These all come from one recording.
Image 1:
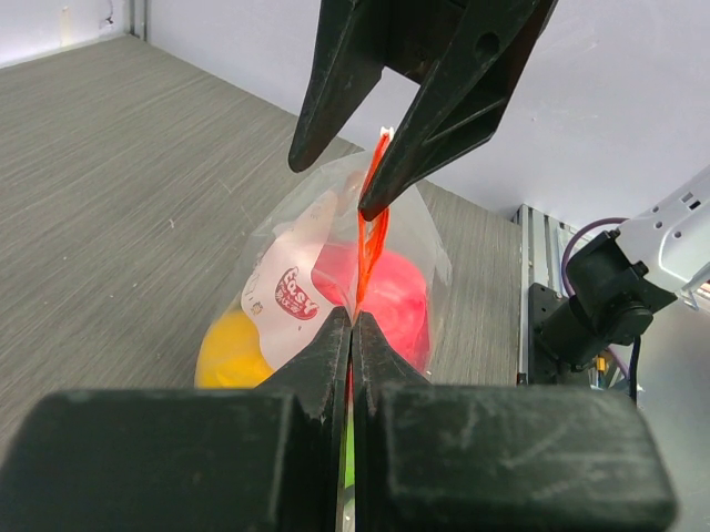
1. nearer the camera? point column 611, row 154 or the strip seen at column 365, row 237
strip seen at column 365, row 237
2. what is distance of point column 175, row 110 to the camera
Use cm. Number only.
59.2
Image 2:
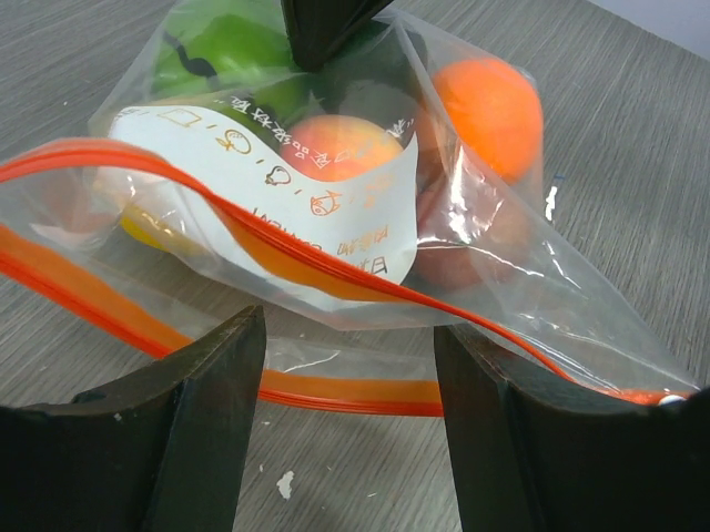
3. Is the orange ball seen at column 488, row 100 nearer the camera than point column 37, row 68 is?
Yes.
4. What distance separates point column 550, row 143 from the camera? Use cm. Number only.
31.8
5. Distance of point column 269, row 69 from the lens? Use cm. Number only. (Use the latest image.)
19.2
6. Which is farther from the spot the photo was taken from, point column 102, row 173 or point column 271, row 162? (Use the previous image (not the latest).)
point column 271, row 162
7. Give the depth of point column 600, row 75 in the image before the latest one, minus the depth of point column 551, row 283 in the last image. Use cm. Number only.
35.3
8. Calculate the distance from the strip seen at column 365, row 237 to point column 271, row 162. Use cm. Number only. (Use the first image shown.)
41.8
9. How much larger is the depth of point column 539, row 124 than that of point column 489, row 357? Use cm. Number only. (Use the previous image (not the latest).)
19.3
